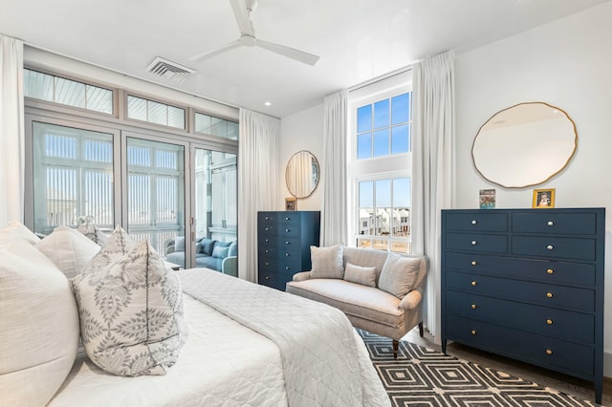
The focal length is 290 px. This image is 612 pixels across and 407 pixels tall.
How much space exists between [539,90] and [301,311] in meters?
2.74

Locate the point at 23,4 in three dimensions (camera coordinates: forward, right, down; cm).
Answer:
(216, -210, -148)

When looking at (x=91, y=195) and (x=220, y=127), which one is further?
(x=220, y=127)

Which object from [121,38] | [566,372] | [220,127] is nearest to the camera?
[566,372]

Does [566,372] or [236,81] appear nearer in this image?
[566,372]

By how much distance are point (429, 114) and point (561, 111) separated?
106 cm

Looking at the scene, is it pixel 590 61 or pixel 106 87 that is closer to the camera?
pixel 590 61

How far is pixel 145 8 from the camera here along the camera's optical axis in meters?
2.22

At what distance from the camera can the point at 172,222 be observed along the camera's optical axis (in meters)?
3.92

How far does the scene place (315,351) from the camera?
53.1 inches

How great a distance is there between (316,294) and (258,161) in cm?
246

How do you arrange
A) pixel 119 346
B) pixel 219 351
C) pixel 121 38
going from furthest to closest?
pixel 121 38 > pixel 219 351 > pixel 119 346

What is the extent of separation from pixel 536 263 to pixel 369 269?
4.75 feet

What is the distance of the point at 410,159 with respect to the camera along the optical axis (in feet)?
11.0

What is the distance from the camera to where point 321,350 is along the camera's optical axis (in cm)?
138

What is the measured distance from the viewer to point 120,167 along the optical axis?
345cm

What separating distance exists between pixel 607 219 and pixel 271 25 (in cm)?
306

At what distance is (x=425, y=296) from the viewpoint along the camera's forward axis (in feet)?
10.1

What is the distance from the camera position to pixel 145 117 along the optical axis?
365cm

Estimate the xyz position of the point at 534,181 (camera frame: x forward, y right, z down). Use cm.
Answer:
(249, 196, -19)

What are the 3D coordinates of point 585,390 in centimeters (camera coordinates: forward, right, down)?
(202, 195, 130)

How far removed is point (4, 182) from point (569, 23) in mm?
4982

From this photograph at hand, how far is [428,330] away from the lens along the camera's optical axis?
306 centimetres
